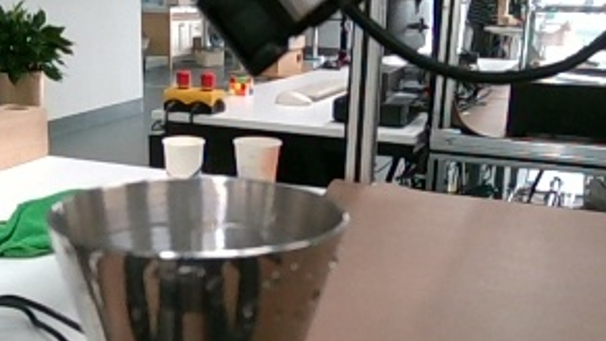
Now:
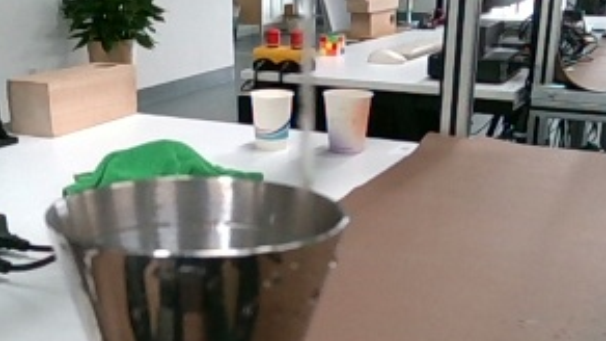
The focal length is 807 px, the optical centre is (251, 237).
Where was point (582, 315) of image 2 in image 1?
out of view
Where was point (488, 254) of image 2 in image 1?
[391, 304]
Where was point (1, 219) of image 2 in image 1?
out of view
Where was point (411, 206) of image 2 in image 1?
hidden
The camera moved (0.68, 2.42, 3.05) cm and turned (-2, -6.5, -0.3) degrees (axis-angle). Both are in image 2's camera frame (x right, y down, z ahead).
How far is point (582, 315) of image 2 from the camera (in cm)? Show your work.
Match in image 1: out of view, so can't triangulate
Depth by eye: about 64.6 cm
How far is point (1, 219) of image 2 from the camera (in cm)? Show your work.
Match in image 1: out of view, so can't triangulate
Depth by eye: about 83.7 cm
